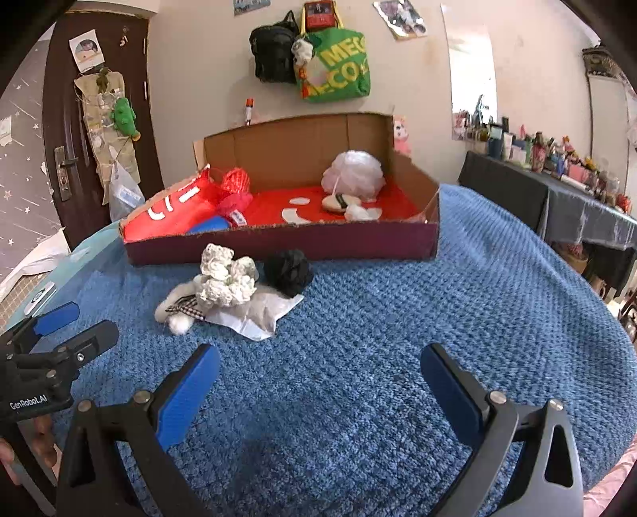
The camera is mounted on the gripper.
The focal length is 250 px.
Query: From where this photo was taken, how far away is the surface at (171, 350) (cm)? Just the number.
Result: 14.4
Query: Camera-to-black pompom at pixel (288, 270) range (cm)? Just the number.
Result: 17.5
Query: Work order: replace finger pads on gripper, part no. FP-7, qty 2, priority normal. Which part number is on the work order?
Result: FP-7
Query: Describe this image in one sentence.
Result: A gripper camera view of a bed with a blue textured blanket, holding an open cardboard box of red fabric and odds and ends, with yarn-like items in front of it and a cluttered bedroom behind.
Query: Depth to the cardboard box at pixel (278, 242), please. (Unit: cm) Just the number.
Result: 20.7
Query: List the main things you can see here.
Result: gripper jaws, blue blanket, open box, red fabric, white and black fluffy items, bags on wall, door, cluttered table
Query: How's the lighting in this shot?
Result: bright and fairly even indoors
Query: Depth-wise, the surface at (466, 241) or the surface at (292, 303): which comes first?
Result: surface at (292, 303)
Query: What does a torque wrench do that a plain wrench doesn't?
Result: It lets you tighten a fastener to a set torque so it isn't over- or under-tightened.
